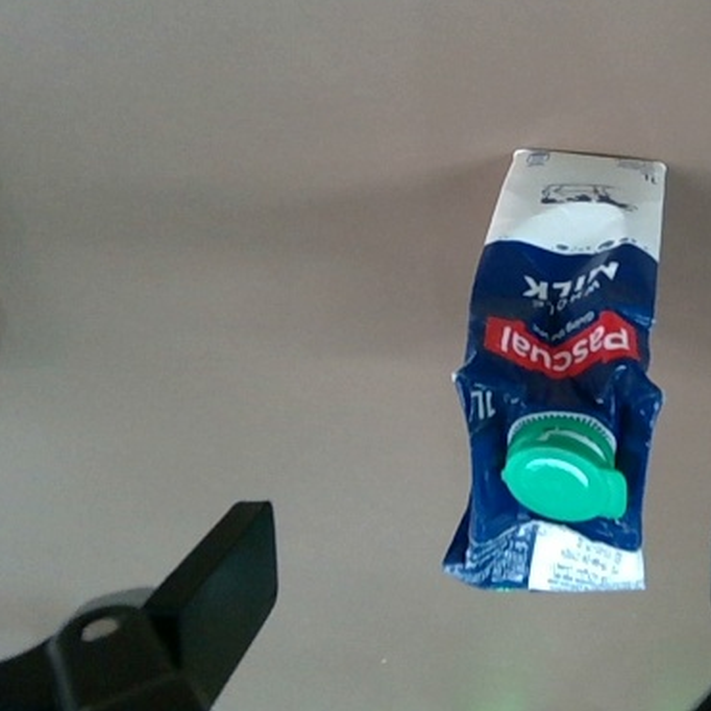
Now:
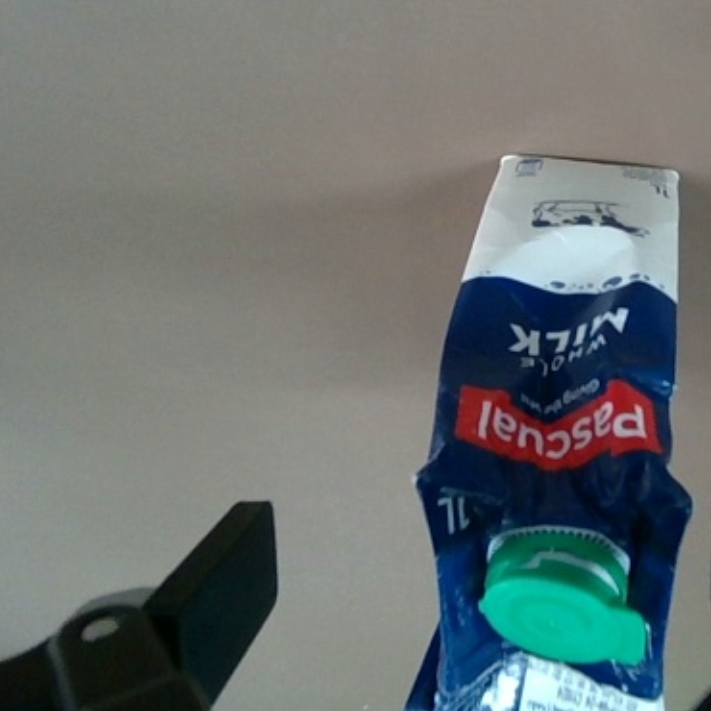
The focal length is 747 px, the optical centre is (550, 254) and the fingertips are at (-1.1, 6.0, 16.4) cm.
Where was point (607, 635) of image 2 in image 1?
[598, 494]
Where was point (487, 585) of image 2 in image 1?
[507, 457]
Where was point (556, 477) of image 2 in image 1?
[560, 383]
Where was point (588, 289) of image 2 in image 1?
[587, 250]
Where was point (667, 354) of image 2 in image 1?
[648, 297]
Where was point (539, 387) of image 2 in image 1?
[547, 321]
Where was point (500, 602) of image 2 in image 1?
[518, 471]
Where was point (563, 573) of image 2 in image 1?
[566, 444]
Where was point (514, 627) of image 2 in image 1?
[528, 493]
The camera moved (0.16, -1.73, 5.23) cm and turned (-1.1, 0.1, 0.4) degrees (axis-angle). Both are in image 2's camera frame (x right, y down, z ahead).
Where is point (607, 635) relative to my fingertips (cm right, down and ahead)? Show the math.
Same point in image 1: (598, 494)
Lens distortion: small
With the camera's turn undone = (598, 494) rotated by (1.1, -0.1, -0.4) degrees = (598, 478)
Shift in y = 478 − 635 = -157 px
Pixels from centre = 478 − 254 = 224 px
Depth = (focal length × move down − pixels from centre × move ahead) / shift = (747 × (-1.73) − 224 × 5.23) / (-157) = (-1292.31 − 1171.52) / (-157) = -2463.83 / (-157) = 15.7 cm
Right of the camera = (x − centre x) × depth / focal length = (607 − 550) × 15.7 / 747 = 1.2 cm
Down from the camera = (y − centre y) × depth / focal length = (635 − 254) × 15.7 / 747 = 8.0 cm
From the fingertips = (right, down, depth) − fingertips = (1.2, 8.0, 15.7) − (-1.1, 6.0, 16.4) = (2.3, 2.0, -0.7) cm
Between the fingers? no
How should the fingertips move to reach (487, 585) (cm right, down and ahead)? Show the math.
Same point in image 1: (507, 457)
Lens distortion: small
With the camera's turn undone = (507, 457) rotated by (1.1, -0.1, -0.4) degrees = (507, 442)
Shift in y = 442 − 585 = -143 px
Pixels from centre = 442 − 254 = 188 px
Depth = (focal length × move down − pixels from centre × move ahead) / shift = (747 × (-1.73) − 188 × 5.23) / (-143) = (-1292.31 − 983.24) / (-143) = -2275.55 / (-143) = 15.9 cm
Right of the camera = (x − centre x) × depth / focal length = (487 − 550) × 15.9 / 747 = -1.3 cm
Down from the camera = (y − centre y) × depth / focal length = (585 − 254) × 15.9 / 747 = 7.0 cm
From the fingertips = (right, down, depth) − fingertips = (-1.3, 7.0, 15.9) − (-1.1, 6.0, 16.4) = (-0.2, 1.0, -0.5) cm
Between the fingers? maybe
